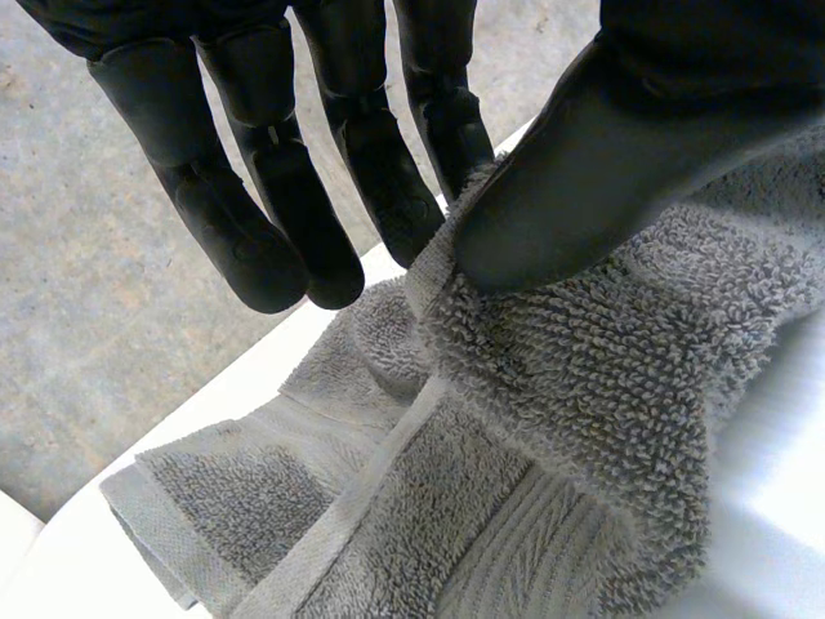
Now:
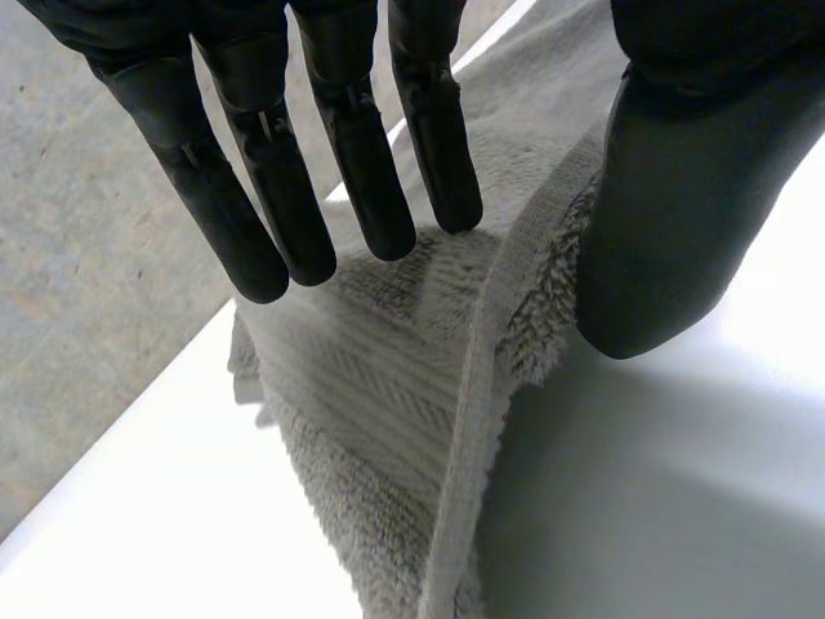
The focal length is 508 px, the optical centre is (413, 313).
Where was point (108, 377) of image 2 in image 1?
[181, 364]
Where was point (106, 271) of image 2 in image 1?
[193, 267]
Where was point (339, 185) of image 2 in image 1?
hidden
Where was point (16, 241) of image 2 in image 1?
[122, 232]
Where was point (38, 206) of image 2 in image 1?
[145, 203]
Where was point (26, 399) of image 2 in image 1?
[109, 373]
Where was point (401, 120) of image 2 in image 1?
hidden
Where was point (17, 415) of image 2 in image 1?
[99, 387]
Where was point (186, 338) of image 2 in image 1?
[254, 338]
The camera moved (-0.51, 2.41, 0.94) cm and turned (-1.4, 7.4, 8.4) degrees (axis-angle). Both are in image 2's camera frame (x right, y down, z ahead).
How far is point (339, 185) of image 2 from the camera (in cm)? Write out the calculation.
Same point in image 1: hidden, so can't triangulate
Depth by eye ~ 73.1 cm
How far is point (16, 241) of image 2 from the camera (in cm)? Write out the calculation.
Same point in image 1: (122, 232)
Lens distortion: small
With the camera's turn undone = (122, 232) rotated by (1.4, -7.4, -8.4) degrees = (15, 264)
Parallax in y = 264 - 241 = 23 px
Pixels from centre = 264 - 313 = -49 px
Depth = (focal length * move down - pixels from centre * move ahead) / parallax = (508 * 2.41 - (-49) * 0.94) / 23 = (1224.28 - (-46.06)) / 23 = 1270.34 / 23 = 55.2 cm
